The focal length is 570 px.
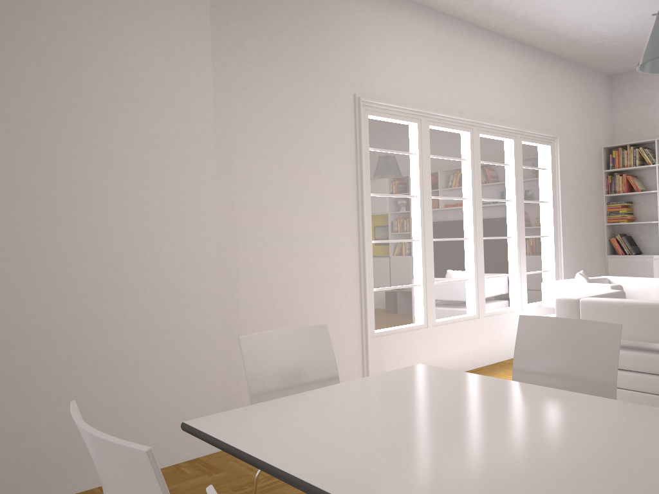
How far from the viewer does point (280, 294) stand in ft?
13.7

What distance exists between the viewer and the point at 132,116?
3.32 m

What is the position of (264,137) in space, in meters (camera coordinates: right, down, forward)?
(-0.47, -0.71, 4.13)

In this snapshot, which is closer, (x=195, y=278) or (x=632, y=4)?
(x=195, y=278)

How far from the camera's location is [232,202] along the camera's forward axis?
12.9ft

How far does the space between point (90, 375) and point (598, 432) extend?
256 centimetres

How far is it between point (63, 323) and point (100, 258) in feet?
1.30

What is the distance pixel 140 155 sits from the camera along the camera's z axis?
132 inches

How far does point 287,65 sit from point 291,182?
89 cm

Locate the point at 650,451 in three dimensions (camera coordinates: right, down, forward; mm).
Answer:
(854, 575, 1516)

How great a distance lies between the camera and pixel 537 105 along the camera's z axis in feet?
21.7

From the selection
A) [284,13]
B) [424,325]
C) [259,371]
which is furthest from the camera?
[424,325]

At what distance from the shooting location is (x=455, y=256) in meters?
5.62

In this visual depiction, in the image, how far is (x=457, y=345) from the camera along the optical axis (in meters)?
5.52

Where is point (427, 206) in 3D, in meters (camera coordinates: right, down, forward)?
(0.91, -0.27, 5.29)

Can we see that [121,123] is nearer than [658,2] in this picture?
Yes

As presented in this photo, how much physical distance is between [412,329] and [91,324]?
288 centimetres

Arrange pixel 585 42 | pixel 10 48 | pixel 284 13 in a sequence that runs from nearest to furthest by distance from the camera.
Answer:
pixel 10 48
pixel 284 13
pixel 585 42

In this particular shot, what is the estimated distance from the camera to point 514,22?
5.84 metres

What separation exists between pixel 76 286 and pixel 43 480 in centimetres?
101

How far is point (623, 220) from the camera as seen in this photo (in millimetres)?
7531

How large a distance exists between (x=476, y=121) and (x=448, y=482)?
16.1 feet
